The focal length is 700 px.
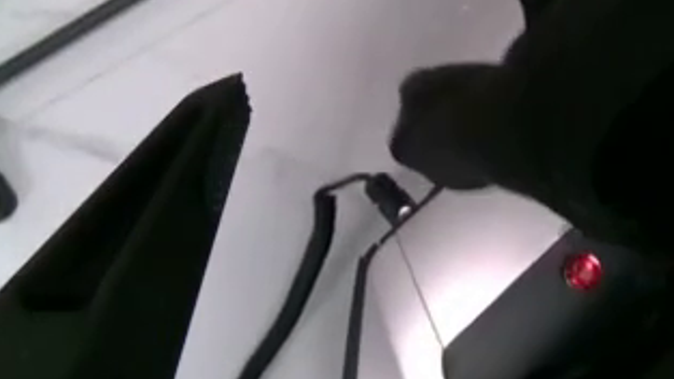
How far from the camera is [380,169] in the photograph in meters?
0.79

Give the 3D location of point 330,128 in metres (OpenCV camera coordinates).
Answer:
(-0.004, -0.070, 0.806)

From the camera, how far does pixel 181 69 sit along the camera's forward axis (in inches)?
32.58

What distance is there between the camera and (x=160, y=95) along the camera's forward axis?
822 millimetres

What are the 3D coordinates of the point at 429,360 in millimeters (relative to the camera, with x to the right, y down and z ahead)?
(69, 122, 513)

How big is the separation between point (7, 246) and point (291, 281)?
298 millimetres

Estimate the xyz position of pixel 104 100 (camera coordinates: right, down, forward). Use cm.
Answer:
(-25.4, -10.2, 82.8)

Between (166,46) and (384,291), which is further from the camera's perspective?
(166,46)

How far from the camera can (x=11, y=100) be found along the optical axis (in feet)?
2.74

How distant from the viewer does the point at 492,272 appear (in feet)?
1.70

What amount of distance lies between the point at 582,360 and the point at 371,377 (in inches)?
6.32

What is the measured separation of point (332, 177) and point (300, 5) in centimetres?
21.1

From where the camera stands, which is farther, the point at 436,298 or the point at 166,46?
the point at 166,46

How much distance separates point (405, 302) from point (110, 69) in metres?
0.49

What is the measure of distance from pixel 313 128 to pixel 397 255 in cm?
31.1

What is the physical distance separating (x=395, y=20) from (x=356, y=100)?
10.9 cm

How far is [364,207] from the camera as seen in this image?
788 millimetres

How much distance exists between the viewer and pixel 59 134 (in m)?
0.82

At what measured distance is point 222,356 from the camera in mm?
775

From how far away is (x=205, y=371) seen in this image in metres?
0.77

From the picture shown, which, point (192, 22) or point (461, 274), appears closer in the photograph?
point (461, 274)
